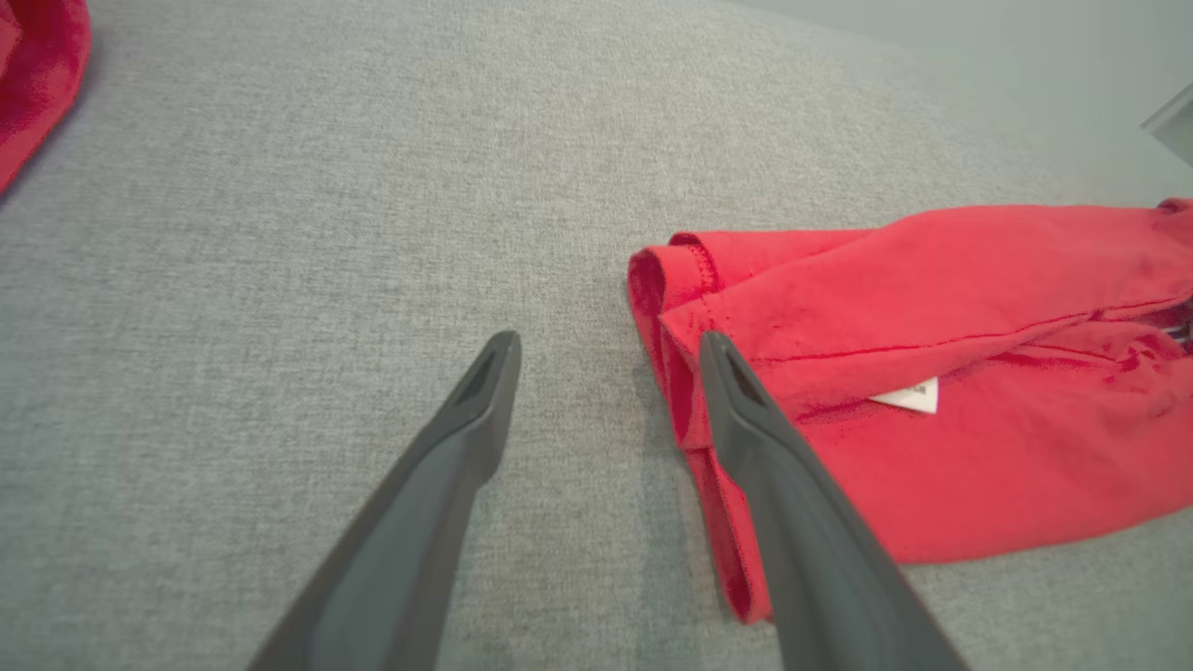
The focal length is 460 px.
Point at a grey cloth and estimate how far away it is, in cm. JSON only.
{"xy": [346, 183], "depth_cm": 15.0}
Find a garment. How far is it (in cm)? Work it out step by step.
Position in the image: (1017, 301)
Edge pixels: (908, 217), (938, 561)
Span in the image = sqrt((938 - 908)^2 + (561 - 217)^2) = 345 px
Actual span: about 11.5 cm
Distance = focal length * actual span / span in the image = 460 * 11.5 / 345 = 15.3 cm
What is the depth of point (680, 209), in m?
0.174
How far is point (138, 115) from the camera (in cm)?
14.9
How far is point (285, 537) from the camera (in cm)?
10.2
